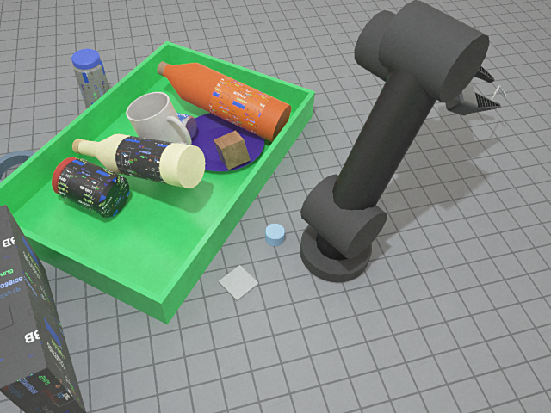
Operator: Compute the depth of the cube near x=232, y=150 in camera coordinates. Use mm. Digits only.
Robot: 1001
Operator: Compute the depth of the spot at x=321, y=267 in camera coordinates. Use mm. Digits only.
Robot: 867
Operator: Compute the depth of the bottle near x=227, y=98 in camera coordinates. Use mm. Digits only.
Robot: 1042
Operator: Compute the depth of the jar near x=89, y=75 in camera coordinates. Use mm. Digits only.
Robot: 1039
